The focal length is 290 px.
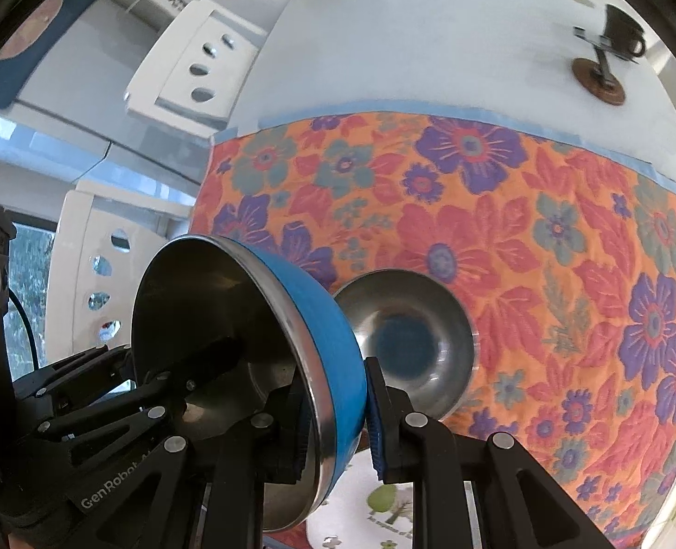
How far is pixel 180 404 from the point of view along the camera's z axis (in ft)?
0.315

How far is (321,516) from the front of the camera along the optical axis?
0.198 metres

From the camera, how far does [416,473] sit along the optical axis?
0.061 m

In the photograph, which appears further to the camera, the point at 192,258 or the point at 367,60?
the point at 367,60

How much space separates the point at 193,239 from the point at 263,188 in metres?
0.245

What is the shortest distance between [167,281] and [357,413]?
4.00 inches

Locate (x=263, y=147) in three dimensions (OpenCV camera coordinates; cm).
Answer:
(-9.5, -16.5, 33.6)

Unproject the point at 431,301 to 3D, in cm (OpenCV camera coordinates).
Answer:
(6.5, 1.8, 19.3)

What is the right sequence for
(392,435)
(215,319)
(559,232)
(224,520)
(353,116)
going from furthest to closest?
(353,116) > (559,232) > (215,319) > (392,435) > (224,520)

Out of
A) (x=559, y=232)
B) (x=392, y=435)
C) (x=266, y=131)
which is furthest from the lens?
(x=266, y=131)

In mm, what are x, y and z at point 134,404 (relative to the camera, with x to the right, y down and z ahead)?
(-77, 48, 80)

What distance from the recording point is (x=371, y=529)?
0.194 m

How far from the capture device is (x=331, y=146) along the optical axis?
0.300 meters

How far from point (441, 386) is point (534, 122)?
28.5 cm

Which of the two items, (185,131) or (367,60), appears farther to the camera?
(185,131)

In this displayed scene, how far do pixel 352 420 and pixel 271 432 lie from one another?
0.090 ft

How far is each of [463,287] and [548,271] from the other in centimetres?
8.2

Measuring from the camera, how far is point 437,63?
0.910ft

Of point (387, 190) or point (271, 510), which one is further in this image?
point (387, 190)

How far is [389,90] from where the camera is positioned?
0.293 meters

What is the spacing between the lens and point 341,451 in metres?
0.078

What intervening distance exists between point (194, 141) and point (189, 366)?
17.64 inches

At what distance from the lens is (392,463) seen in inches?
2.45
